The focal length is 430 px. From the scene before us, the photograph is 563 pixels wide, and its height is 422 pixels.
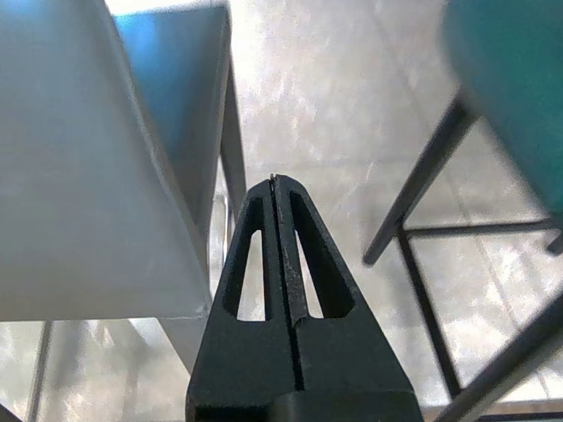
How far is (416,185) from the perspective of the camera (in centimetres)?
72.0

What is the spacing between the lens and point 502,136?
1.342 ft

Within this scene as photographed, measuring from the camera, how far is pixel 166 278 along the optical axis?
0.955 ft

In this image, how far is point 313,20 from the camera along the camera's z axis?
163.5 cm

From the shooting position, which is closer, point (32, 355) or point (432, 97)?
point (32, 355)

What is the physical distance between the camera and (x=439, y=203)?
1089 mm

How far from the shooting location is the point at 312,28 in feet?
5.255

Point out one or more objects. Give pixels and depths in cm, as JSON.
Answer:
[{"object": "teal stool", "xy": [562, 86], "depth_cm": 35.7}]

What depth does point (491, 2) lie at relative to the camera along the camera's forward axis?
45.2cm

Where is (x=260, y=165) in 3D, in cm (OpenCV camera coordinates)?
(-6.1, -12.4, 117.0)

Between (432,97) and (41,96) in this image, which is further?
(432,97)

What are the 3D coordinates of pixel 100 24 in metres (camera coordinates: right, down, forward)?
(-0.071, -0.073, 0.160)

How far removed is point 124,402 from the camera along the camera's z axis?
0.788 metres

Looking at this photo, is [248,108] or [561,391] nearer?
[561,391]

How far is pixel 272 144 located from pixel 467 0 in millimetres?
783

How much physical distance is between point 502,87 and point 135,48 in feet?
1.253

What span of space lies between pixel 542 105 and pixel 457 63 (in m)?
0.131

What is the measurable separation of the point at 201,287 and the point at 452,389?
1.595 ft
